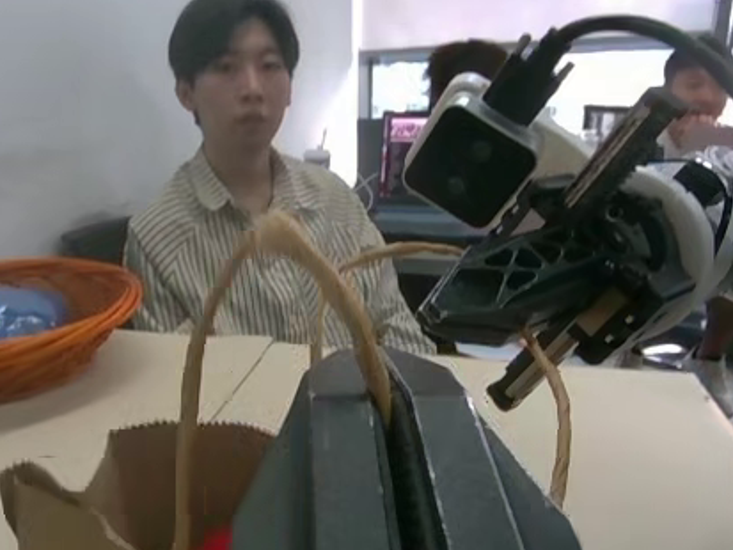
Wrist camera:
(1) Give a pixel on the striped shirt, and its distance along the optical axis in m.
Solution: (212,226), 1.003 metres
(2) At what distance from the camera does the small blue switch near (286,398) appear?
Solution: not visible
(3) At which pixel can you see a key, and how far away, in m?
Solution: can't see any key
